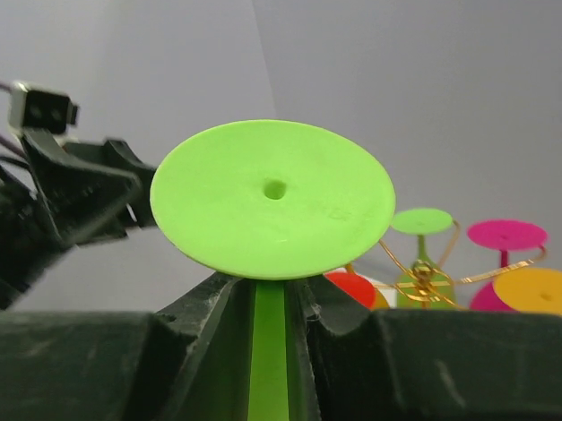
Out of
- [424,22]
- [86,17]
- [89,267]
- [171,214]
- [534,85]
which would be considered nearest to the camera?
[171,214]

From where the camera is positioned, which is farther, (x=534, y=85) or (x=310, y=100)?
(x=310, y=100)

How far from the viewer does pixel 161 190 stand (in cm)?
10.3

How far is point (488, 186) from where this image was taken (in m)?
0.64

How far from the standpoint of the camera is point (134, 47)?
2.373ft

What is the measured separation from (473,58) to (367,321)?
2.177ft

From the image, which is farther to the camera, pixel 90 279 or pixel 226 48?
pixel 226 48

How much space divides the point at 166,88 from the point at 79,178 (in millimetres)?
583

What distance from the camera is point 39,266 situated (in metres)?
0.35

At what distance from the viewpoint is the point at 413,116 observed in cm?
69.2

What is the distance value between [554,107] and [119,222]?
0.61 meters

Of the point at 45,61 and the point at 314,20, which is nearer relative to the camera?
the point at 45,61

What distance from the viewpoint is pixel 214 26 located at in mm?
822

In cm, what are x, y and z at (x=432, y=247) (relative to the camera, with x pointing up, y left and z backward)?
(-8.4, -34.3, -79.8)

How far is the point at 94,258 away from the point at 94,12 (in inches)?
19.83

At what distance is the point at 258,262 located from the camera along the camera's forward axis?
3.59 inches

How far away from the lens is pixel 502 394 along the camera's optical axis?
2.9 cm

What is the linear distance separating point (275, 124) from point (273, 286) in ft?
0.20

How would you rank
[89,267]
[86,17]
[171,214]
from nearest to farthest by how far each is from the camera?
[171,214] → [86,17] → [89,267]

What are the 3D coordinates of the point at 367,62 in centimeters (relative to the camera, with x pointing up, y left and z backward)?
(30.4, -17.6, -71.7)

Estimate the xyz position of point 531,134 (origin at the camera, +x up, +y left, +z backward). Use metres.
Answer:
(0.119, -0.396, -0.553)

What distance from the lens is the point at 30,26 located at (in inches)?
24.05

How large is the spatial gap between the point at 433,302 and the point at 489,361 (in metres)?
0.37
